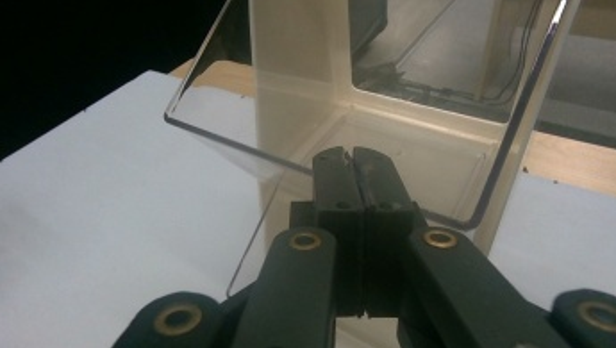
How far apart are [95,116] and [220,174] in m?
0.25

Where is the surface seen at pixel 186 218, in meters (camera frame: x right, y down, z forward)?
(-0.123, 0.046, 0.398)

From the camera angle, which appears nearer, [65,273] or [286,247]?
[286,247]

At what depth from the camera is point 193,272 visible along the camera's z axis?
0.35m

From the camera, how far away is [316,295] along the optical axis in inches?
2.39

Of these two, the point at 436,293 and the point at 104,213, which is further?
the point at 104,213

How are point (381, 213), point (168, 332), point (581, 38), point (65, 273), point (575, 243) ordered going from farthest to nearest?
point (581, 38) → point (65, 273) → point (575, 243) → point (381, 213) → point (168, 332)

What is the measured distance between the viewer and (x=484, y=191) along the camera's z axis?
0.10 meters

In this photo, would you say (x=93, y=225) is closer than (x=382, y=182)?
No

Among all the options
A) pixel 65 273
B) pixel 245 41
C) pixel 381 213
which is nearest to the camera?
pixel 381 213

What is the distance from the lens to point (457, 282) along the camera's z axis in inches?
2.41

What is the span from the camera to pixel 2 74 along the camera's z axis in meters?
0.92

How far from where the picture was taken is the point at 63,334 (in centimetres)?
32.0

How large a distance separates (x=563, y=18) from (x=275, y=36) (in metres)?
0.13

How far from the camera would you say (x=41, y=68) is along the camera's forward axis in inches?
38.41

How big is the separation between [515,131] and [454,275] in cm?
7.5

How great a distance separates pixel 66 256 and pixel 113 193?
0.274 feet

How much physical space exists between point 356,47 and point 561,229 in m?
0.25

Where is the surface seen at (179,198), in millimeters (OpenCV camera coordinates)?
(-137, 27, 419)

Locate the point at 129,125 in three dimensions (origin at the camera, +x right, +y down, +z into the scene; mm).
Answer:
(-242, -65, 536)

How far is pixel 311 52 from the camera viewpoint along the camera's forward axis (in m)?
0.24

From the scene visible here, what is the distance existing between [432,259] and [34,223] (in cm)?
47.3

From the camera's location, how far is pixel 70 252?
0.38 m
